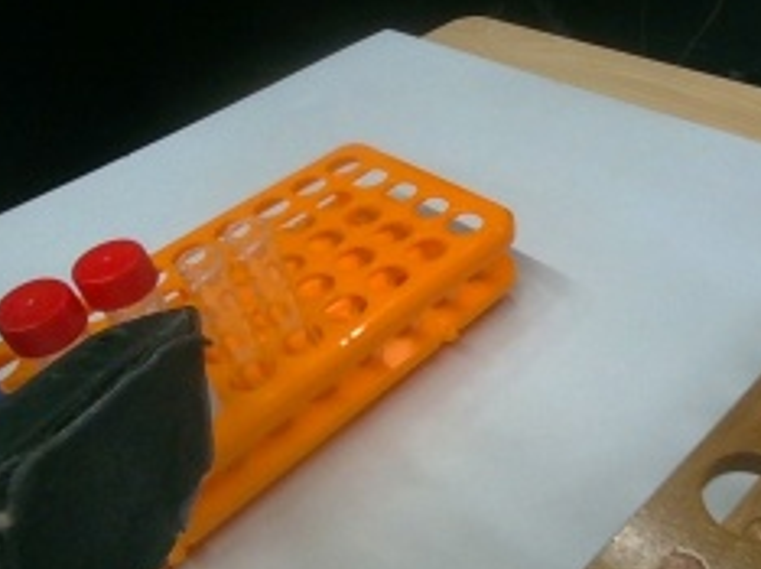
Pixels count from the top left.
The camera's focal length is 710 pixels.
- Quick check: width of the red cap at x=115, y=271?
- Roughly 2.1 centimeters.
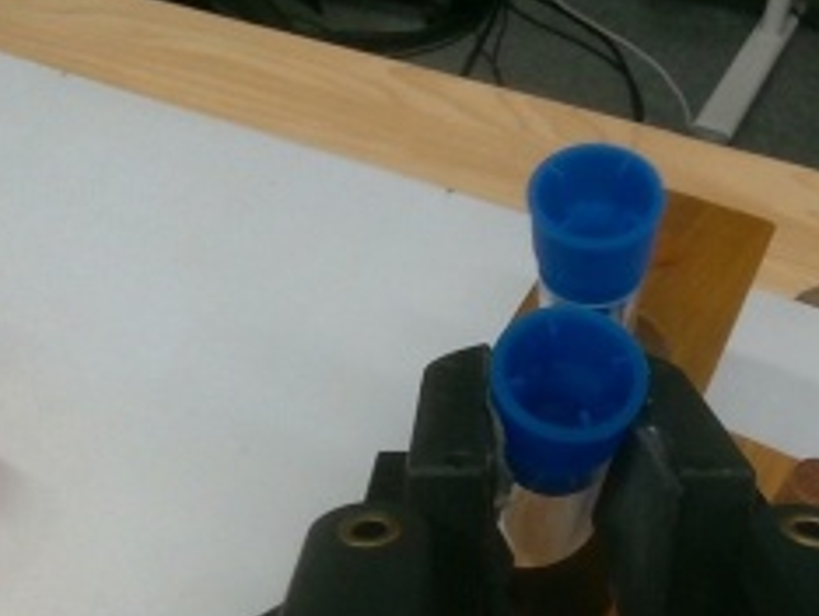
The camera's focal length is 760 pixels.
- Quick check: width of the blue cap at x=568, y=358?
- Roughly 1.3 centimeters.
